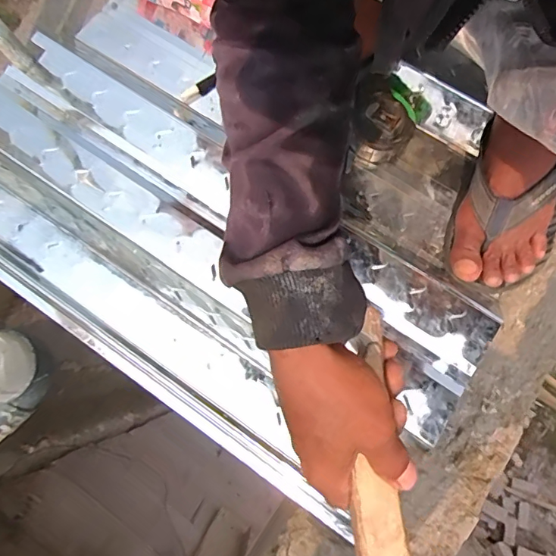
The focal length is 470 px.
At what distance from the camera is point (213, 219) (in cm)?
49.2

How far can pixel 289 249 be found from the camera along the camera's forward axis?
0.874ft

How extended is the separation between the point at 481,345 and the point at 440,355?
40 millimetres

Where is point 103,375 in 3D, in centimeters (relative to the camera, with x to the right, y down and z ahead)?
(-46.5, 25.5, 129.0)

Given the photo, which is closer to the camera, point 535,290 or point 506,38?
point 506,38

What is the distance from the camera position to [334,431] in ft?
0.893

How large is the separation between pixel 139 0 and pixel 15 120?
0.783ft

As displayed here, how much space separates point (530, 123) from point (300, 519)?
0.411 m

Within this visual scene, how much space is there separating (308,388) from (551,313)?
36.5 cm

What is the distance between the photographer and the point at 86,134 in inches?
20.14

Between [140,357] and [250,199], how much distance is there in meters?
0.292

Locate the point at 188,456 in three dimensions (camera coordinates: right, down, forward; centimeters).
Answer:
(-21.7, 42.8, 118.9)

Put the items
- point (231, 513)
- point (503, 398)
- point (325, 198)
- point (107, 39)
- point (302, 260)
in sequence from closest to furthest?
point (302, 260) → point (325, 198) → point (503, 398) → point (107, 39) → point (231, 513)

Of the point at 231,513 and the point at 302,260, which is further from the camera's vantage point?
the point at 231,513

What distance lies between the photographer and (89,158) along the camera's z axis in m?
0.497

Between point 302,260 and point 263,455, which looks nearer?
point 302,260

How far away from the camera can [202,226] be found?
48.8 cm

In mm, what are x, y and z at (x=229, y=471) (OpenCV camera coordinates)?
(-116, 465, 1192)

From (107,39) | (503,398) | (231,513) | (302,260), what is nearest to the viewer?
(302,260)

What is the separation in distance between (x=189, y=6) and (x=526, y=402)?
1.893 feet

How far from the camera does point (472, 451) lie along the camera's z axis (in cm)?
48.5

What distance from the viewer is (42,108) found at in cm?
53.4

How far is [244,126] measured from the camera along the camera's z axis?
0.952ft
